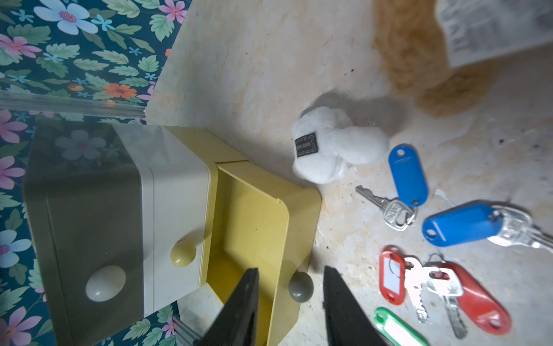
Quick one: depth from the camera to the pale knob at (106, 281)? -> 7 inches
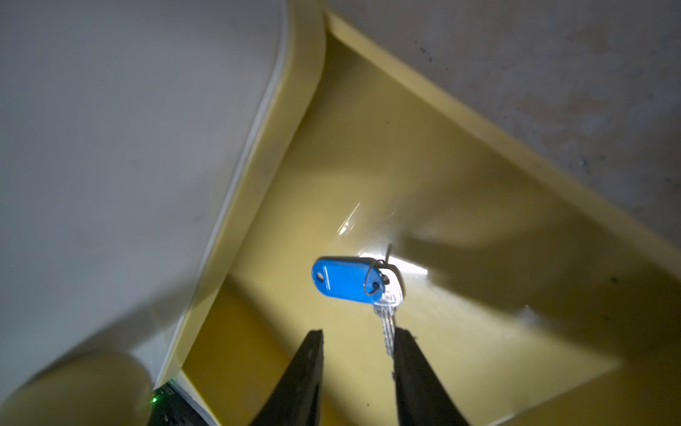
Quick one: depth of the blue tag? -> 5 inches
